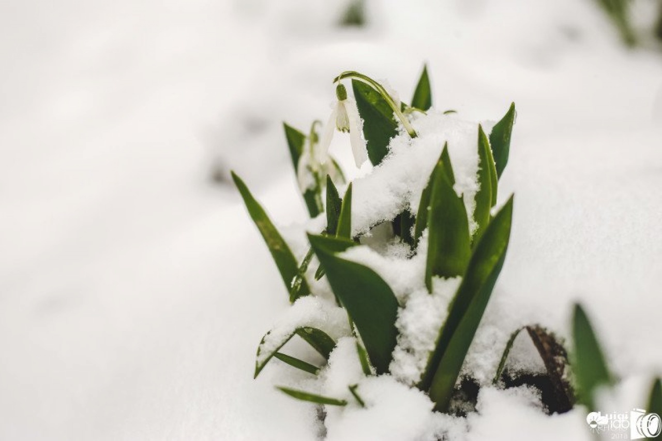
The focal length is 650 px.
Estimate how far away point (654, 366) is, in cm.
17.3
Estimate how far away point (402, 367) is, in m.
0.189
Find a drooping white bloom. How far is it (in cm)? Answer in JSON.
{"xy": [345, 125], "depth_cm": 20.1}
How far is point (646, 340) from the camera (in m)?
0.180
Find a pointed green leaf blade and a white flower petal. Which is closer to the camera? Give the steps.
Pointed green leaf blade: at (468, 310), depth ≈ 16.9 cm
White flower petal: at (356, 133), depth ≈ 19.7 cm
Depths: 16.9 < 19.7
Closer to the camera: pointed green leaf blade
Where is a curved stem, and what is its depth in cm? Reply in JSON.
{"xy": [383, 95], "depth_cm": 19.8}
